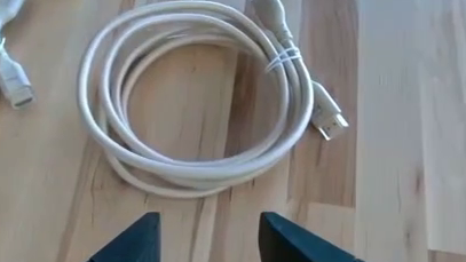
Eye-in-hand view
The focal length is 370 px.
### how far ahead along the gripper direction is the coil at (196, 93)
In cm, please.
17.7 centimeters

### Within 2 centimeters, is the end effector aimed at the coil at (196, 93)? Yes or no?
yes

